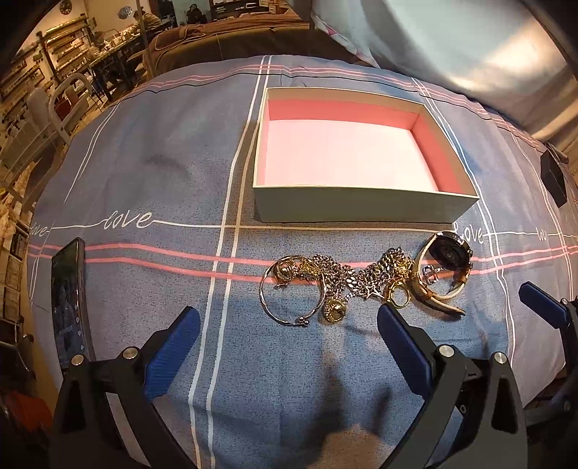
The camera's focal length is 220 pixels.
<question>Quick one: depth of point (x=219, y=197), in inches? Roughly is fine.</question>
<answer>8 inches</answer>
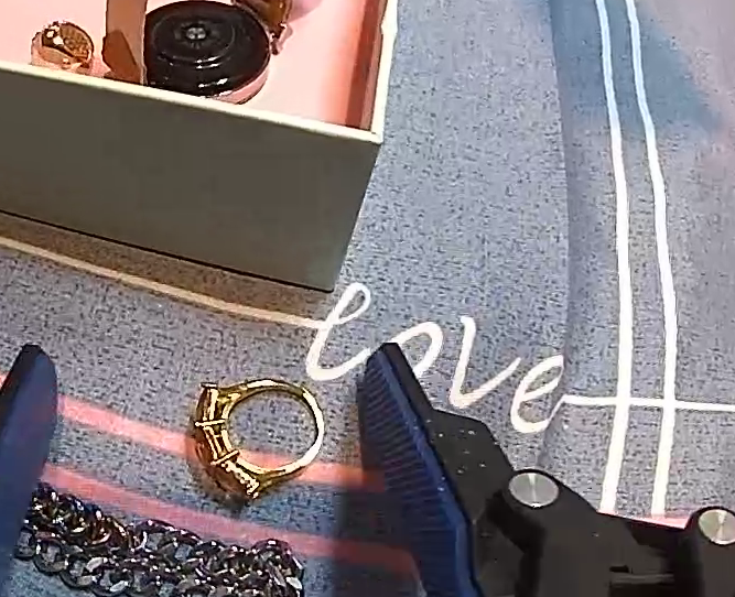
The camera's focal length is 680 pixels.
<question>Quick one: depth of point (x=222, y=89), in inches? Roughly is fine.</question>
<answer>6 inches</answer>
